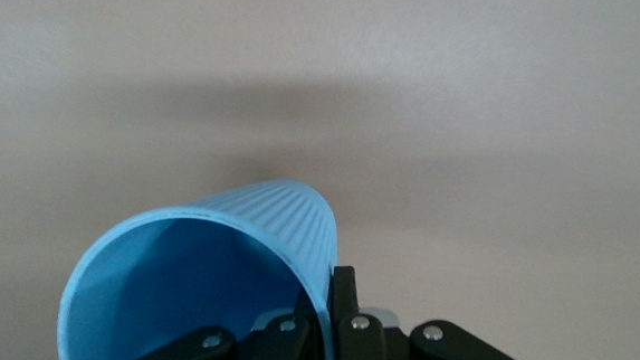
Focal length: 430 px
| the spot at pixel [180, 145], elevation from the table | 0.0 centimeters. |
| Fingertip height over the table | 16.3 centimeters. |
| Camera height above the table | 31.7 centimeters. |
